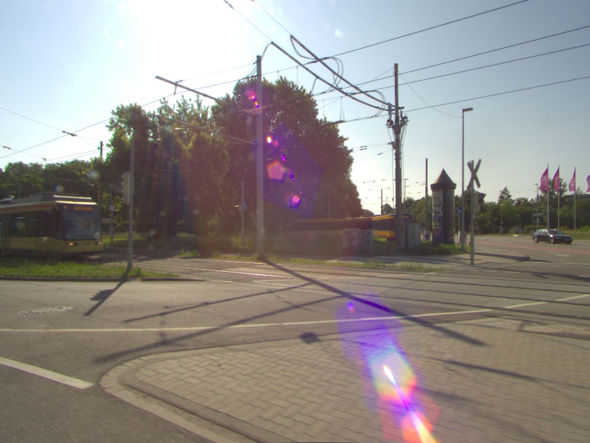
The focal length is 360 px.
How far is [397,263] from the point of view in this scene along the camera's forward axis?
16295 mm

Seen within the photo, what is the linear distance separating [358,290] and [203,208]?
131 feet

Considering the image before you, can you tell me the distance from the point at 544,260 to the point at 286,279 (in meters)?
14.8

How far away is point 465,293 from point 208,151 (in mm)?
33272

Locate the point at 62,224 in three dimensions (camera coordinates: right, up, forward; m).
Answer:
(-11.75, -0.16, 19.08)

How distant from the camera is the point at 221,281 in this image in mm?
11177

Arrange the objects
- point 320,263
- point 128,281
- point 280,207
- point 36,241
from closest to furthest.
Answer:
point 128,281, point 320,263, point 36,241, point 280,207

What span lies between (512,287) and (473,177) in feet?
23.4

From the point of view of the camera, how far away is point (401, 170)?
21.1 m

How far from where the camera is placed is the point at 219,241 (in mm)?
30256

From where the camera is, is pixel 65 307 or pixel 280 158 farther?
pixel 280 158

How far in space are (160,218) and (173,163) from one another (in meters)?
6.10

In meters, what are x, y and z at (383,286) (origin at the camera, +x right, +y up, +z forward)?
(2.51, -1.77, 10.12)

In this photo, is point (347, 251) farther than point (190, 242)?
No

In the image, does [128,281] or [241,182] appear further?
[241,182]

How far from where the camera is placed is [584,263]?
16.3 meters

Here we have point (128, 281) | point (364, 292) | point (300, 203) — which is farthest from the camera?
point (300, 203)

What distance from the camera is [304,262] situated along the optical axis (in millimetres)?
17016

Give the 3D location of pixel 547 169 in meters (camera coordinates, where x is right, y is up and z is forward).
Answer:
(43.18, 8.50, 59.49)

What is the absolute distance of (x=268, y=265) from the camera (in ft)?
53.2

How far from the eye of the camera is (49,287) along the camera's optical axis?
1041 centimetres

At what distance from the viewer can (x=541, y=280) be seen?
10.8 metres

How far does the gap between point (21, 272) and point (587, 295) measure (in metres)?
17.4
